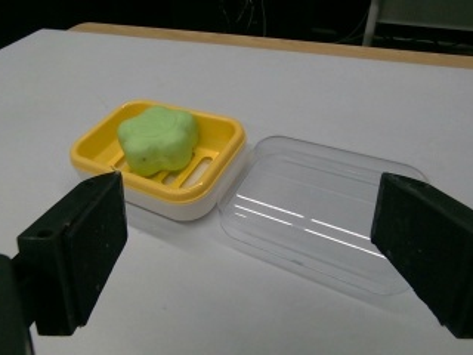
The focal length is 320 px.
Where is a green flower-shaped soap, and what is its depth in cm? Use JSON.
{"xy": [157, 135], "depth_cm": 24.5}
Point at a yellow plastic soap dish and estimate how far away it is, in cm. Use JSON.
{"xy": [176, 194], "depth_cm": 21.4}
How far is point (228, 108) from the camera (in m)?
0.342
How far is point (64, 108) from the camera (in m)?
0.384
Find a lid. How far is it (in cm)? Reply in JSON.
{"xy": [296, 206], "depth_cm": 23.9}
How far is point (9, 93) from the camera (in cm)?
42.8
